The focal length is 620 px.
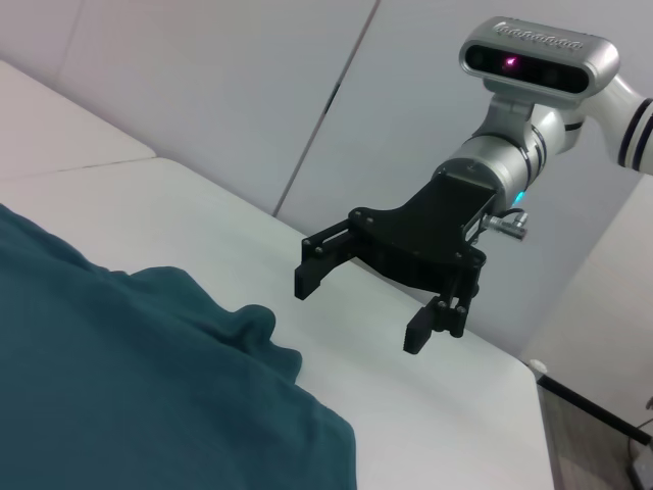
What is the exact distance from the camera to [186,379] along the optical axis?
1.405 feet

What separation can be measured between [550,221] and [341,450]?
0.47 metres

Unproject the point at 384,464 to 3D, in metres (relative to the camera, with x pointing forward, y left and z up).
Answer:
(0.469, -0.048, -0.162)

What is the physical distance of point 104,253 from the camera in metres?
0.56

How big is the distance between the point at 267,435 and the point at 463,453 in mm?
207

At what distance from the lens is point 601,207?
75.9 centimetres

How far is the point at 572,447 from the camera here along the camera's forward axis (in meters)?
2.27

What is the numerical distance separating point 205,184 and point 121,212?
0.22 meters

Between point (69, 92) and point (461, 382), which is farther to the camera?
point (69, 92)

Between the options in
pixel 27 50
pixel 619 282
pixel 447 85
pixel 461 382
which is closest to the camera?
pixel 461 382

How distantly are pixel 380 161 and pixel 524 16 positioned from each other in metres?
0.24

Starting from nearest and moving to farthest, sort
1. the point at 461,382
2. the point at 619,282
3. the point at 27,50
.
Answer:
the point at 461,382 → the point at 27,50 → the point at 619,282

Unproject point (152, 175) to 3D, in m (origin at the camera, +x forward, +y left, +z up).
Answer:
(0.793, 0.213, 0.095)

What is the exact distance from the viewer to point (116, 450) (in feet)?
1.16

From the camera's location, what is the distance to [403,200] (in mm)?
821

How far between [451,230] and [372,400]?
223 mm

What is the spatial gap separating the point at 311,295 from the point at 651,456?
218.3cm

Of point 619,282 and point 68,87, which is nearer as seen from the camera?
point 68,87

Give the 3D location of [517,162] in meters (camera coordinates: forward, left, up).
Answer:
(0.451, -0.143, 0.063)

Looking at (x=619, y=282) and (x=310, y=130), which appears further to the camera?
(x=619, y=282)

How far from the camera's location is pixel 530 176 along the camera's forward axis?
18.26 inches

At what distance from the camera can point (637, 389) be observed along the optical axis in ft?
8.10

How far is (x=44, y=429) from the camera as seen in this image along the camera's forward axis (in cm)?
34.7
